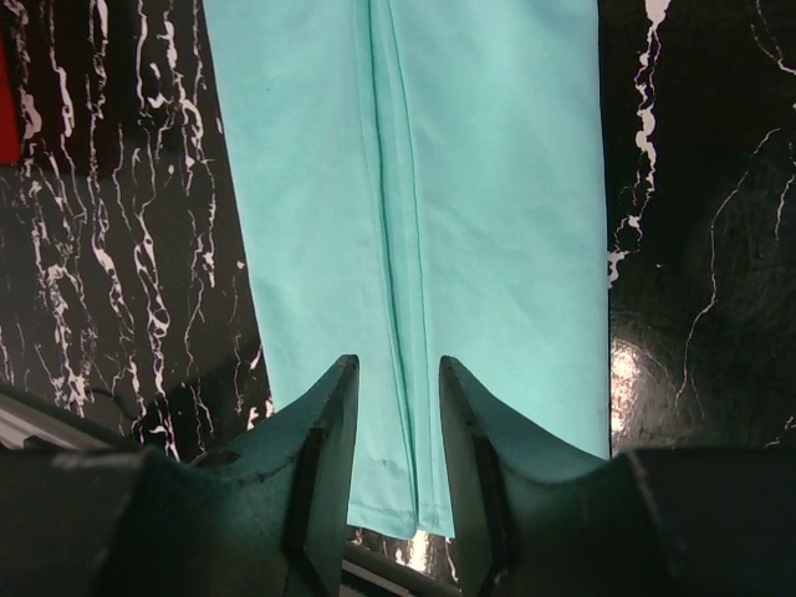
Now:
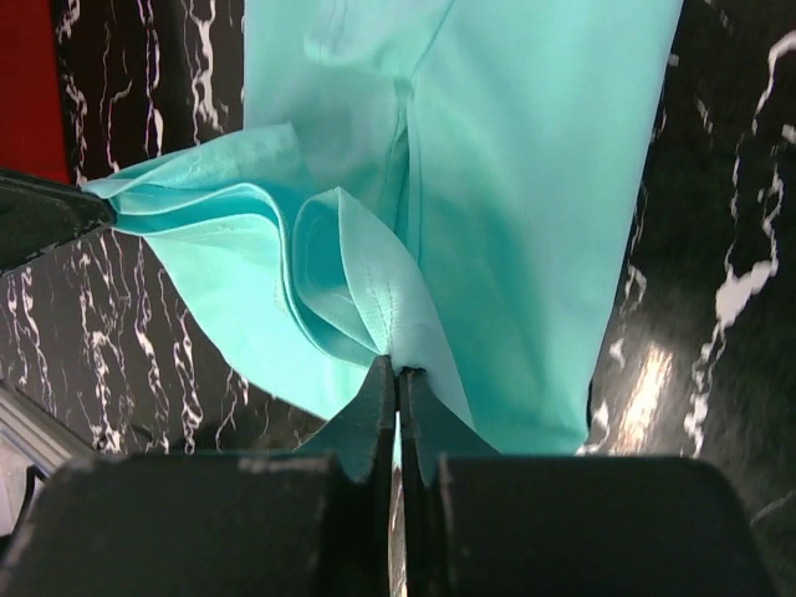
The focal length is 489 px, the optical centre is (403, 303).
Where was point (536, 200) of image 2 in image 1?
out of view
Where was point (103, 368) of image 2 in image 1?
[62, 306]
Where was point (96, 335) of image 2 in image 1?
[52, 270]
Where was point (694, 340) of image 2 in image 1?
[632, 52]
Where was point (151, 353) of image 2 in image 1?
[111, 268]
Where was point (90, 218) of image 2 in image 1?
moved
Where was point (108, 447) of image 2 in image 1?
[72, 398]
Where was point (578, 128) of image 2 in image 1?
out of view
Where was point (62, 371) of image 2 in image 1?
[18, 326]
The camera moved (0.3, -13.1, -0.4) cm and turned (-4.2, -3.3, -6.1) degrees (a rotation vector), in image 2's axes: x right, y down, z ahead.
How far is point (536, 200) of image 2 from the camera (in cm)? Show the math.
Same point in image 1: out of view, so can't triangulate
Estimated depth ≈ 21.1 cm
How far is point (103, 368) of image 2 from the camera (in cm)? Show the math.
Same point in image 1: (62, 306)
Lens distortion: small
Corrected for the turn = (62, 306) rotated by (4.2, 3.3, 6.1) degrees = (104, 237)
Shift in y = 237 − 368 = -131 px
Pixels from centre = 237 − 303 = -66 px
Depth = (focal length × move down − pixels from centre × move ahead) / shift = (489 × (-13.1) − (-66) × (-0.4)) / (-131) = (-6405.9 − 26.4) / (-131) = -6432.3 / (-131) = 49.1 cm
